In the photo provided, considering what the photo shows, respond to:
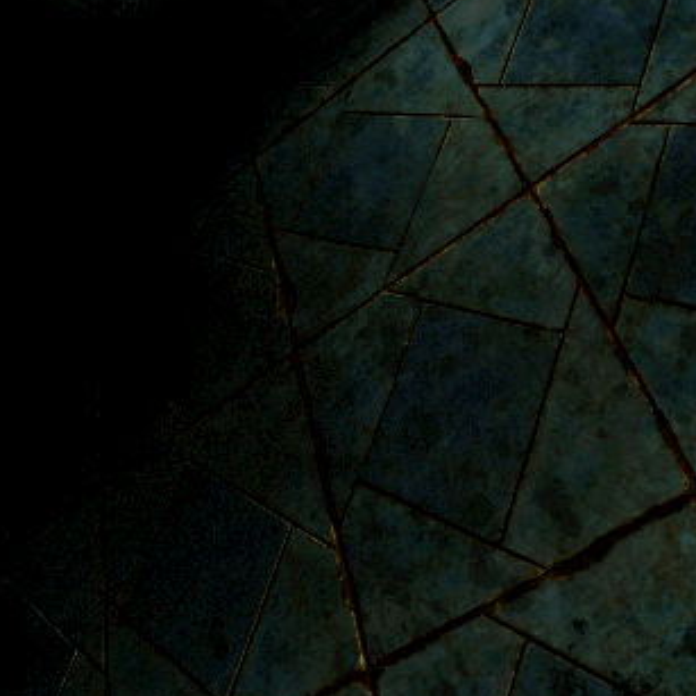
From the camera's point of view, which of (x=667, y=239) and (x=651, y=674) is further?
(x=667, y=239)

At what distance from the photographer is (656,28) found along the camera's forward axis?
2.79 metres

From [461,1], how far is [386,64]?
1.77 ft

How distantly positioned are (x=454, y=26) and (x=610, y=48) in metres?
0.98

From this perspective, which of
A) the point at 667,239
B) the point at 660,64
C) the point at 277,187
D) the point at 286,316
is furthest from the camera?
the point at 277,187

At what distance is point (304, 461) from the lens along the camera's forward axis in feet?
11.1

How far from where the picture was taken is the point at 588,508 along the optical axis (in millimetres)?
2518

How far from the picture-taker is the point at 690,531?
90.3 inches

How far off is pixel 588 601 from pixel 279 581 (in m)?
1.33

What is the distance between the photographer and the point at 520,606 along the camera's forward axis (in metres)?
2.59

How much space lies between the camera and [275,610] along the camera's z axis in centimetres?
326

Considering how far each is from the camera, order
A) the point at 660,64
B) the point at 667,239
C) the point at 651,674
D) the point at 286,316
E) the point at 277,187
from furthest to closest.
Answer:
1. the point at 277,187
2. the point at 286,316
3. the point at 660,64
4. the point at 667,239
5. the point at 651,674

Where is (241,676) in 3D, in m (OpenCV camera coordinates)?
(-0.39, 1.25, 3.28)

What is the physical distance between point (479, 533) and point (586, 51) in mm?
2079

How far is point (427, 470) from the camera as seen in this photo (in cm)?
297

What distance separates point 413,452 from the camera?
9.94 feet

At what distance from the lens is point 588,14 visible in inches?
120

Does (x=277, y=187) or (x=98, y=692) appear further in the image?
(x=277, y=187)

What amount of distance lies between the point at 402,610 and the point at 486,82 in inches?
90.6

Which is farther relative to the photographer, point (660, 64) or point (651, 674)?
point (660, 64)

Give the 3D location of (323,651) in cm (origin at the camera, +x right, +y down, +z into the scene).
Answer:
(-6, 110, 306)

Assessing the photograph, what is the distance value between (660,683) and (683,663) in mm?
91

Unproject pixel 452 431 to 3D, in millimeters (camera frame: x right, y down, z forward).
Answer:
(423, 310, 2940)
